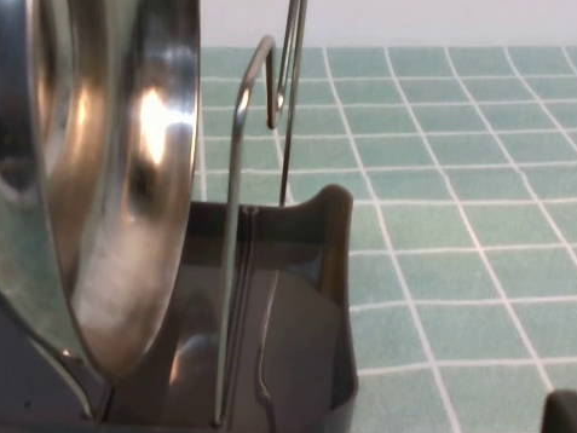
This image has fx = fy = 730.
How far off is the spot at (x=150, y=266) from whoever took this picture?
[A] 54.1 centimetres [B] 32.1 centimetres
B
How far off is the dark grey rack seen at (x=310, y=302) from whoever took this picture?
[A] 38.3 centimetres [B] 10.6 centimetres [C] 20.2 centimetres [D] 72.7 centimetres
A
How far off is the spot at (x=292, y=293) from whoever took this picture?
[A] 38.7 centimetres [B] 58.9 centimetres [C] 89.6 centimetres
A
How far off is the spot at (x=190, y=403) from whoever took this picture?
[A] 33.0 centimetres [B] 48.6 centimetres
A
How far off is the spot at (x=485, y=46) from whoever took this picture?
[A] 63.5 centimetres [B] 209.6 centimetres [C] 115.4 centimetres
A
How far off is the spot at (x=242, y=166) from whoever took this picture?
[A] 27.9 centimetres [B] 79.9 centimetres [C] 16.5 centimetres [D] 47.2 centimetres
D
